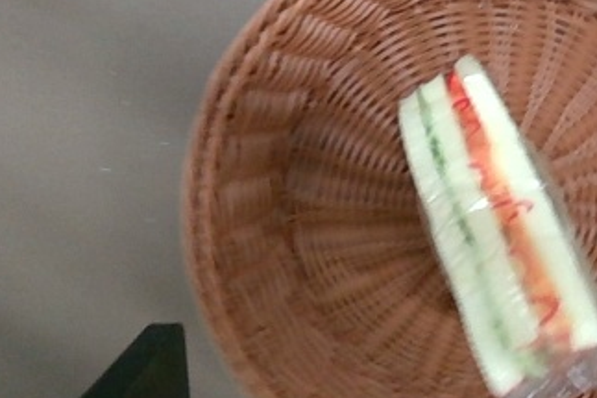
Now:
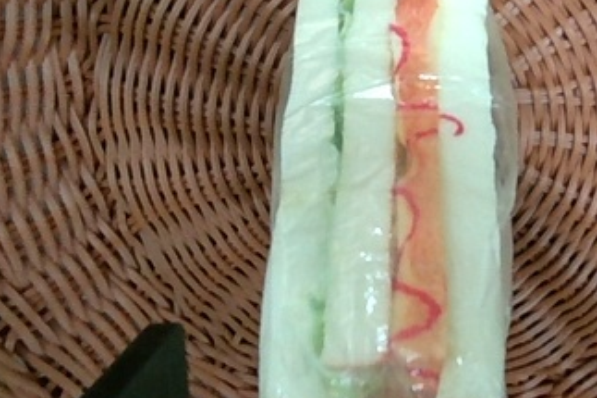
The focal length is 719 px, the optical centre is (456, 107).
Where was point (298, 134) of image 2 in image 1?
[447, 243]
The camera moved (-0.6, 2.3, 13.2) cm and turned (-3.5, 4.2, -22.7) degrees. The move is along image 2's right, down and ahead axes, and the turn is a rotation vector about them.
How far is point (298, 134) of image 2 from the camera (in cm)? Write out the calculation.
In image 1: (447, 243)
Lens distortion: small
With the camera's turn undone = (447, 243) rotated by (3.5, -4.2, 22.7) degrees = (353, 176)
Parallax in x = 353 - 298 = 55 px
Pixels from centre = 353 - 456 = -103 px
Depth = (focal length · move right - pixels from centre · move ahead) / parallax = (719 · (-0.6) - (-103) · 13.2) / 55 = (-431.4 - (-1359.6)) / 55 = 928.2 / 55 = 16.9 cm
